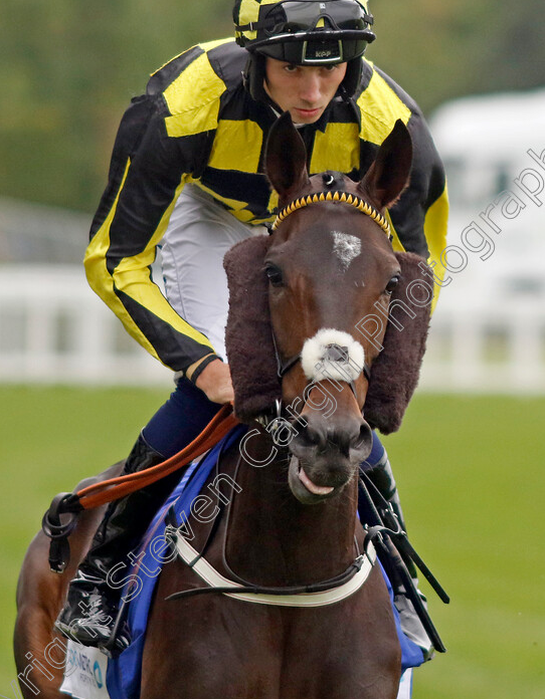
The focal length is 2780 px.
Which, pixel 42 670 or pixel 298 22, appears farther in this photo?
pixel 42 670

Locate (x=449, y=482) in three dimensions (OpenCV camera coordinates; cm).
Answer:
(169, 127, 2639)

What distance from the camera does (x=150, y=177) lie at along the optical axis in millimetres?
8107

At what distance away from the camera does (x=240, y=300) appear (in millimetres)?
6953

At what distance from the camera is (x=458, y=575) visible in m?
19.5

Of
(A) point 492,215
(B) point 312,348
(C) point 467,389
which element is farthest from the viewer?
(A) point 492,215

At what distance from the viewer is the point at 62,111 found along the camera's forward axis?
73.3 meters

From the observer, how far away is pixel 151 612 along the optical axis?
7.81 meters

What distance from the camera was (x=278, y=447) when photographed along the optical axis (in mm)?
7102

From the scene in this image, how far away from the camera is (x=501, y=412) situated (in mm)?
34925

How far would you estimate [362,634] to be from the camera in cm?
740

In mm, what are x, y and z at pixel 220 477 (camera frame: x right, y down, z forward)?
(-145, 359, 7777)

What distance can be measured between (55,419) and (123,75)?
42.8 metres

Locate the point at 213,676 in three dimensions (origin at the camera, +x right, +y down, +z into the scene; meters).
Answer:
(-0.15, 0.85, 7.21)

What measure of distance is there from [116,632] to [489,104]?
55.3 meters

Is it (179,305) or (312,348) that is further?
(179,305)

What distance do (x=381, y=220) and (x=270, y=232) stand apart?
297mm

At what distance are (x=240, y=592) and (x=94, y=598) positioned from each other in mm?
1148

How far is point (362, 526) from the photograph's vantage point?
8072 mm

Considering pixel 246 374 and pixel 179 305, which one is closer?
pixel 246 374

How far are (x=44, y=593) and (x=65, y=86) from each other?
64.3 metres

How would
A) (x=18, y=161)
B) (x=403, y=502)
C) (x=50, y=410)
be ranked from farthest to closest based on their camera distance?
1. (x=18, y=161)
2. (x=50, y=410)
3. (x=403, y=502)

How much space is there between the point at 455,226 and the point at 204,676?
160 feet
